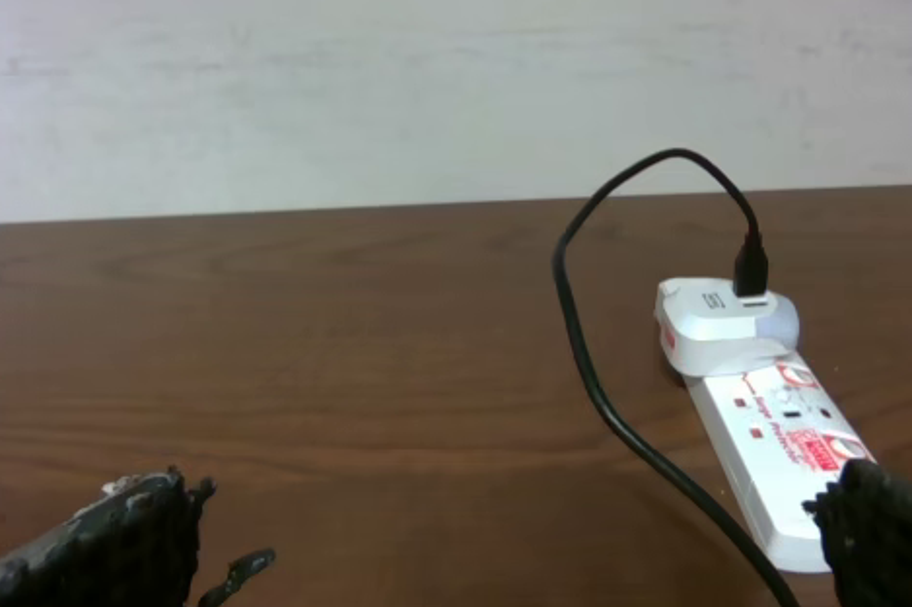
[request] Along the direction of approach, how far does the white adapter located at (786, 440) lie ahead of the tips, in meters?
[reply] I'd say 0.170 meters.
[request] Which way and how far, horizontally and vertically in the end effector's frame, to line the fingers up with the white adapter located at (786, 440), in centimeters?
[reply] It's 13.4 centimeters to the right and 11.2 centimeters down in the gripper's frame.
